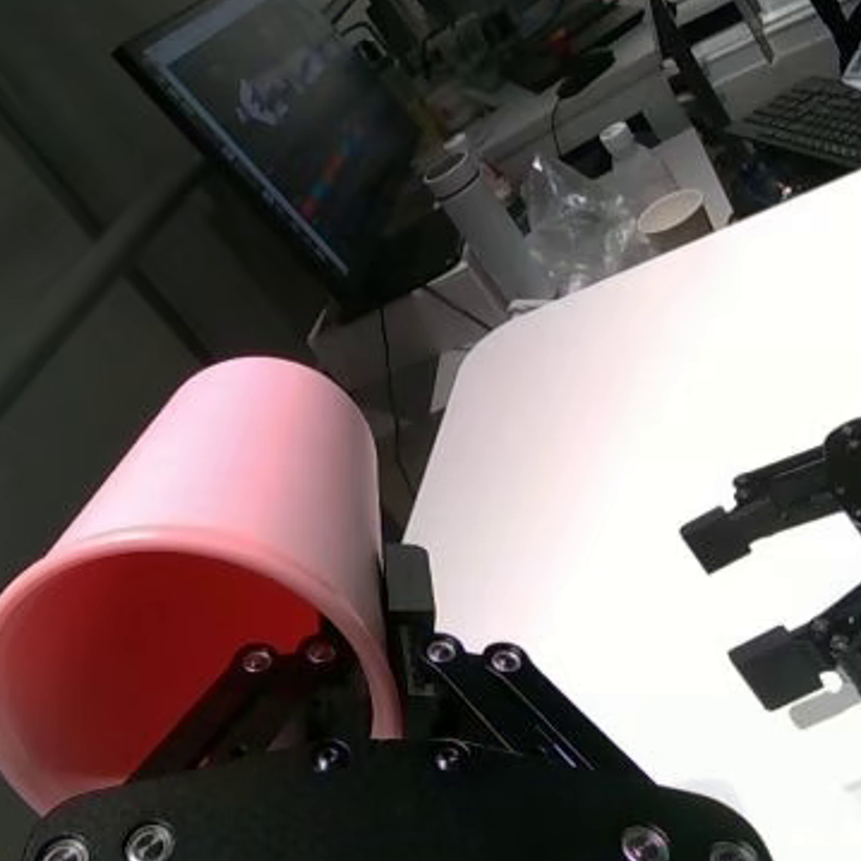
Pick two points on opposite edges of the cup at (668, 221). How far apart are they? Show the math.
True size ≈ 6.7 cm
Opposite edges: (640, 232), (703, 208)
Size in the image = √((703 - 640)² + (232 - 208)²) = 67 px
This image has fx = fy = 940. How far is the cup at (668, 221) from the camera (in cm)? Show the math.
Depth = focal length · true size / size in the image = 940 · 6.7 / 67 = 94.0 cm
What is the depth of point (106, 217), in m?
1.449
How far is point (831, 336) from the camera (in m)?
0.547
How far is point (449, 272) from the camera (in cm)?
120.2
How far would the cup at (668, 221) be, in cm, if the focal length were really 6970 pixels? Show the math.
Depth = focal length · true size / size in the image = 6970 · 6.7 / 67 = 697.0 cm
